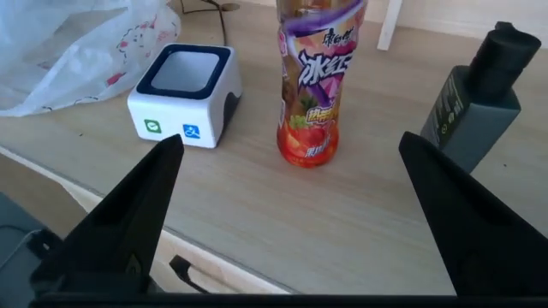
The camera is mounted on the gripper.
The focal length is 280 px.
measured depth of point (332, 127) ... 0.260 m
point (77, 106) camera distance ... 0.379 m
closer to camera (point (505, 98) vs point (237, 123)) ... Point (505, 98)
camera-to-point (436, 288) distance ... 0.213 m
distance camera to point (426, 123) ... 0.281 m
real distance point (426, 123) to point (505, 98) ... 0.079 m
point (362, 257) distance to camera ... 0.231 m
